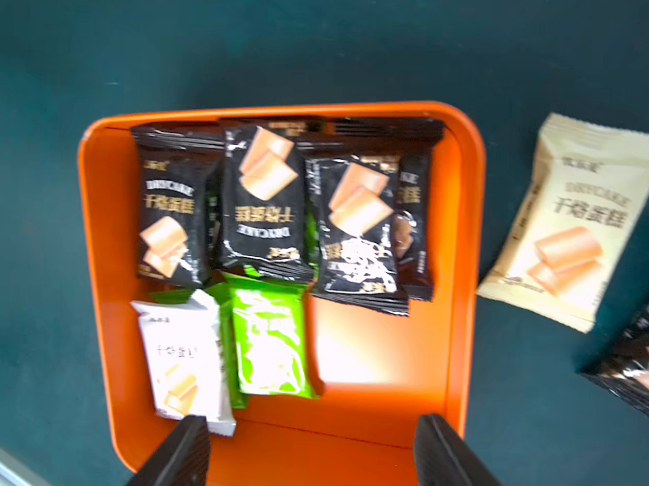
Would a straight-line move of 7 inches from the gripper's fingertips be enough to reach the green pack seen at (268, 346)?
Yes
For avoiding the white pack seen at (181, 356), which lateral direction is correct for the gripper?
Right
